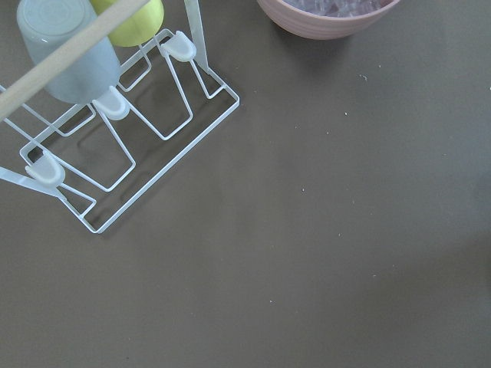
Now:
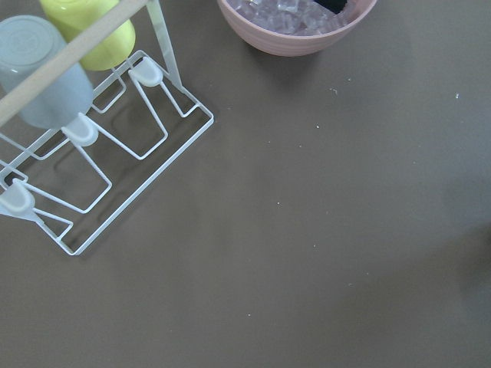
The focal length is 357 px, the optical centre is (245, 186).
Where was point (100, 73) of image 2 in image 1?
[126, 50]
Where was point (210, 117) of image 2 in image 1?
[236, 100]
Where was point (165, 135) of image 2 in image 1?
[190, 116]
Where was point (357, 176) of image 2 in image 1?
[385, 165]
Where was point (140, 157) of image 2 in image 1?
[165, 137]
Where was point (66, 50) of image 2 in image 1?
[97, 22]
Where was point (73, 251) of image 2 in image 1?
[95, 228]
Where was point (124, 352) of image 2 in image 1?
[143, 331]
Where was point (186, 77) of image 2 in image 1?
[212, 58]
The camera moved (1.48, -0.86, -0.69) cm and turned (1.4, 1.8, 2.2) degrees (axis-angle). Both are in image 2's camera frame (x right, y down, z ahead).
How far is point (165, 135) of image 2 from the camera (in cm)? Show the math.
Match in image 1: (190, 116)
Lens distortion: small
Corrected for the turn = (190, 116) rotated by (-1.4, -1.8, -2.2) degrees = (176, 127)
Shift in x = 176 - 165 = 11 px
Pixels from centre = 176 - 245 = -69 px
Depth = (focal length * move right - pixels from centre * move ahead) / shift = (357 * 1.48 - (-69) * (-0.69)) / 11 = (528.36 - 47.61) / 11 = 480.75 / 11 = 43.7 cm
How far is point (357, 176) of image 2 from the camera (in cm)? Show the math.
Match in image 1: (385, 165)
Lens distortion: small
Corrected for the turn = (385, 165) rotated by (-1.4, -1.8, -2.2) degrees = (371, 169)
Shift in x = 371 - 357 = 14 px
Pixels from centre = 371 - 245 = 126 px
Depth = (focal length * move right - pixels from centre * move ahead) / shift = (357 * 1.48 - 126 * (-0.69)) / 14 = (528.36 - (-86.94)) / 14 = 615.3 / 14 = 43.9 cm
